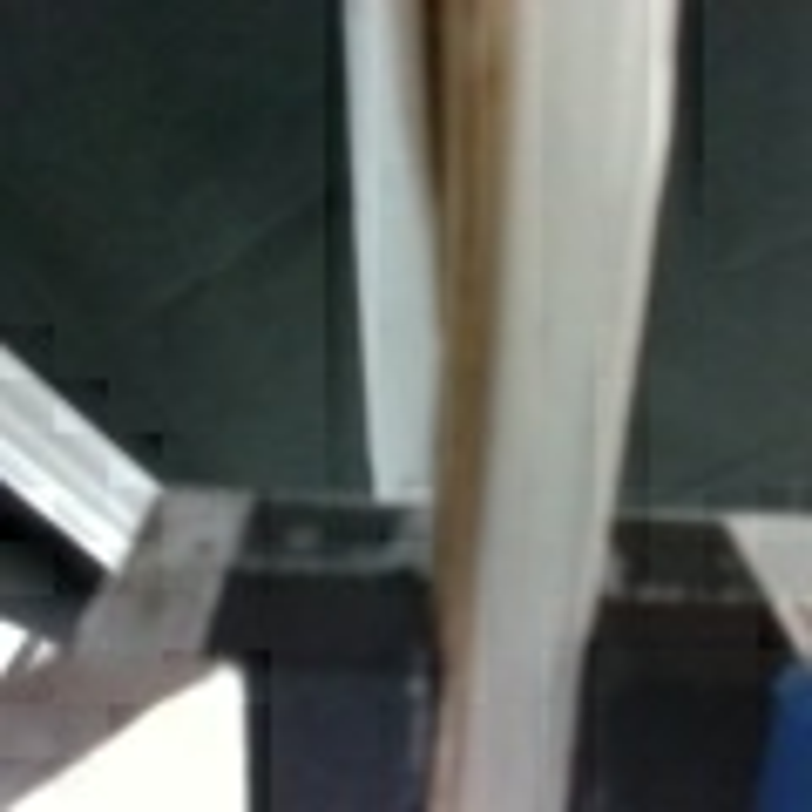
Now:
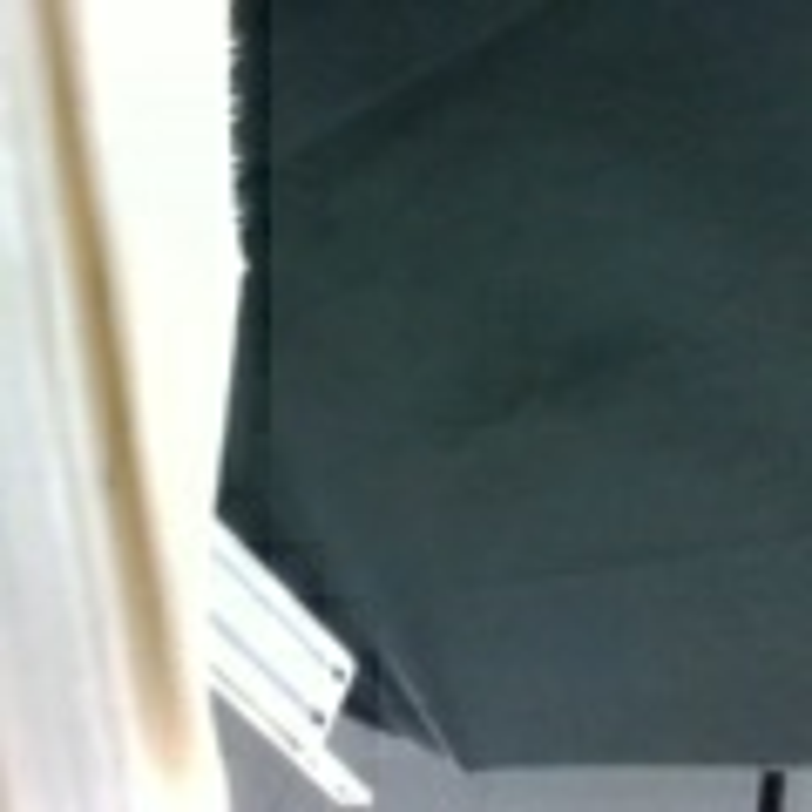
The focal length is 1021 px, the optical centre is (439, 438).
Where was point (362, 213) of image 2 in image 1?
[290, 301]
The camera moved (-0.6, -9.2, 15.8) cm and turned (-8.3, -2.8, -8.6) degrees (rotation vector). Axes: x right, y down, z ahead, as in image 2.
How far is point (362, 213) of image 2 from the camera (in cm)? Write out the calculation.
In image 1: (290, 301)
Lens distortion: small
Corrected for the turn = (290, 301) rotated by (8.3, 2.8, 8.6) degrees = (371, 130)
Parallax in y = 130 - 213 = -83 px
Pixels from centre = 130 - 438 = -308 px
Depth = (focal length * move down - pixels from centre * move ahead) / parallax = (1021 * (-9.2) - (-308) * 15.8) / (-83) = (-9393.2 - (-4866.4)) / (-83) = -4526.8 / (-83) = 54.5 cm
